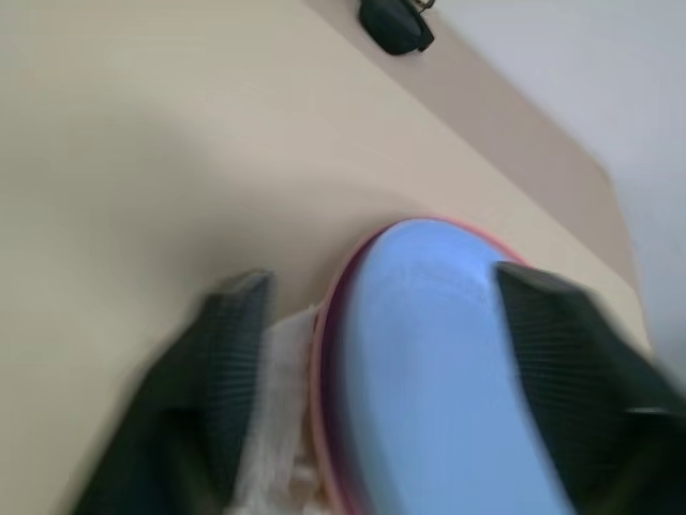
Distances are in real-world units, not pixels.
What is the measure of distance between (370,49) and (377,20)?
2.4cm

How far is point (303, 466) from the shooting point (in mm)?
140

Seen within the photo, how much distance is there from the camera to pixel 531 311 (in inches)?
3.33

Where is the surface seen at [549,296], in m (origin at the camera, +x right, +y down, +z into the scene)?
(0.039, 0.007, 0.078)

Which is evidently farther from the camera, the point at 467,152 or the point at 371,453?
the point at 467,152

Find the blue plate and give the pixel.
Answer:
(450, 364)

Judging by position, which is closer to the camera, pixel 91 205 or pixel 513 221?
pixel 91 205

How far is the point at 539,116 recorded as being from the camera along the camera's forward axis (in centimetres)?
55.2

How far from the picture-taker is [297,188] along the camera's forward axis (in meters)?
0.230

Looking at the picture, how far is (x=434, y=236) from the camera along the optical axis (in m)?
0.237

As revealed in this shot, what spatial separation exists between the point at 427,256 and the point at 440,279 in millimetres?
15

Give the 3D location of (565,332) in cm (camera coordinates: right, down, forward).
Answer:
(4.0, 1.3, 7.3)

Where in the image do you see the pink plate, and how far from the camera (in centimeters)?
(328, 333), 16.7 centimeters

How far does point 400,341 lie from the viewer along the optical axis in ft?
0.636

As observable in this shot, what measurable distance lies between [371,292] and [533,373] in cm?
11.3

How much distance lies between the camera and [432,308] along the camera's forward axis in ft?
0.725

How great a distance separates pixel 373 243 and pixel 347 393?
7.9 centimetres

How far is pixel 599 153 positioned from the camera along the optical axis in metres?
0.568

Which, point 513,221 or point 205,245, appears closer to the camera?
point 205,245
